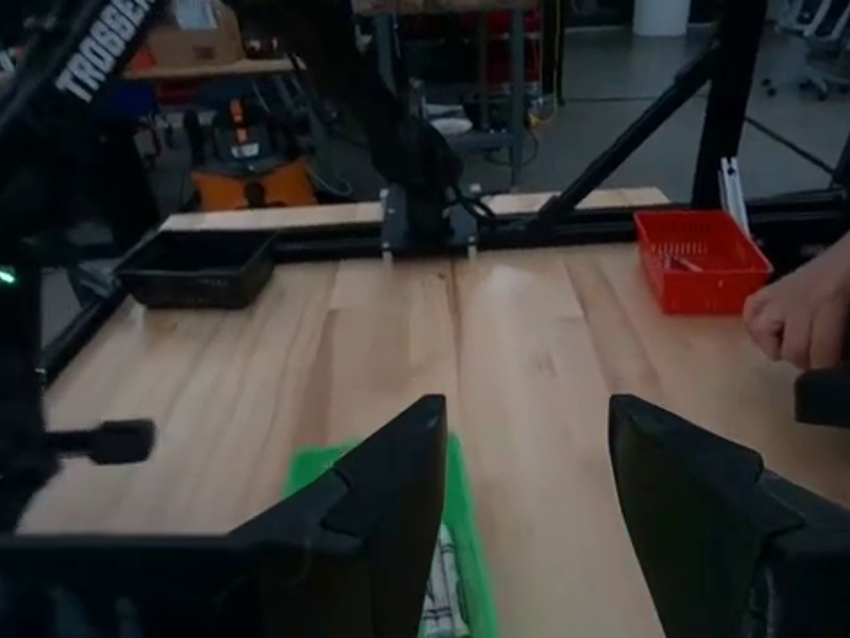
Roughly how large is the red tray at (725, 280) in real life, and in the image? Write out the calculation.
Actual size ≈ 12.7 cm
Edges: (643, 262), (769, 262)
Size in the image = 769 - 643 = 126 px
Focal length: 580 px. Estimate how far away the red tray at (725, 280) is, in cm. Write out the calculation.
Distance from the camera = focal length · actual size / size in the image = 580 · 12.7 / 126 = 58.5 cm
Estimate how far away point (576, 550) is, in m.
0.379
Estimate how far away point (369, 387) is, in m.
0.524
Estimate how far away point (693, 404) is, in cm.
49.4
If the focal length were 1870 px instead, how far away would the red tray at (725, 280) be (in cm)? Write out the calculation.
Distance from the camera = focal length · actual size / size in the image = 1870 · 12.7 / 126 = 188.5 cm
